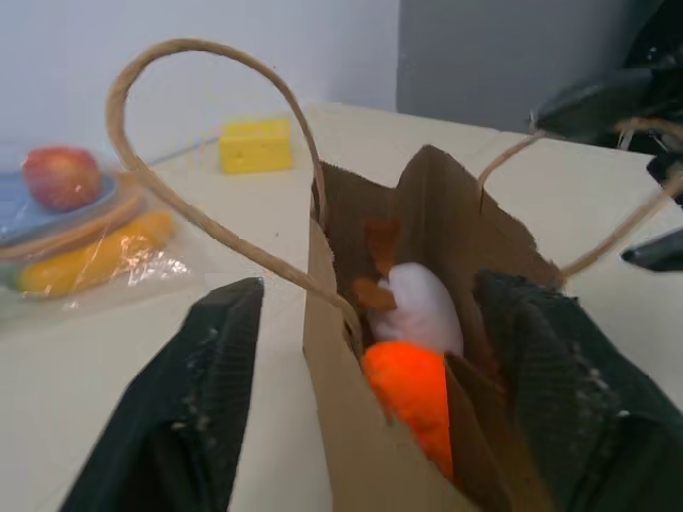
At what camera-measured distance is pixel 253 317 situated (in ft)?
0.290

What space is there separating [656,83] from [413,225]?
0.411 ft

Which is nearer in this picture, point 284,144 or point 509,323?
point 509,323

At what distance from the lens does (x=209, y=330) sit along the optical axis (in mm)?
72

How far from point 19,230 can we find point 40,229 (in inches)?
0.58

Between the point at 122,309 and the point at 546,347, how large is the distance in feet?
1.182

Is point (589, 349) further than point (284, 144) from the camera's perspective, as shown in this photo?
No

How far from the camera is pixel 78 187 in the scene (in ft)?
1.285

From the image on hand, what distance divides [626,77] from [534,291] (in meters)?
0.126

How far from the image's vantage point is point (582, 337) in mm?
68

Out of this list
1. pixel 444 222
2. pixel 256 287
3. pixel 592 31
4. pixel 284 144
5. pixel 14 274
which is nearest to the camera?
pixel 256 287

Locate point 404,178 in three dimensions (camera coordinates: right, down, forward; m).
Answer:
(0.035, -0.044, 0.233)

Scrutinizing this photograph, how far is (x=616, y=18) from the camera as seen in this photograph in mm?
807

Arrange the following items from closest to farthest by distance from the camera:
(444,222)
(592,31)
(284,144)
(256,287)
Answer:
(256,287) < (444,222) < (284,144) < (592,31)

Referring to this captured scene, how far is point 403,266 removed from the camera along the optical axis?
23.7 centimetres

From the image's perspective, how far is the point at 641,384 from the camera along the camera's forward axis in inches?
2.46

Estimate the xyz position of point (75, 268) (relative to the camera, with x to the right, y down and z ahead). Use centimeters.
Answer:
(-23.3, 1.0, 36.5)

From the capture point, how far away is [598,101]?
0.531ft

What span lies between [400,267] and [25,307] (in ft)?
1.075

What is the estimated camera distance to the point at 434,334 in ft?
0.706

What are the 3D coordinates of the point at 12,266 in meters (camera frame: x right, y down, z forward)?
(-0.275, 0.007, 0.347)

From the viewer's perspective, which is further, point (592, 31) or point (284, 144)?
point (592, 31)

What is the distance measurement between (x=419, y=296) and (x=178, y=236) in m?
0.306
